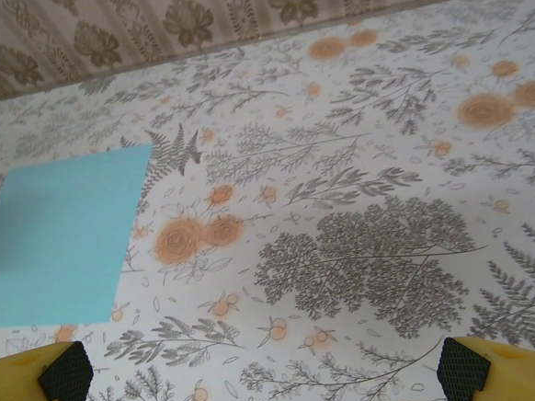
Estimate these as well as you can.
In this wrist-cam shot, is the plain blue paper sheet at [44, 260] on the left or the right side of the fingers?
Left.
How far forward must the end effector still travel before its fingertips come level with the plain blue paper sheet? I need it in inches.
Roughly 8.9 inches.
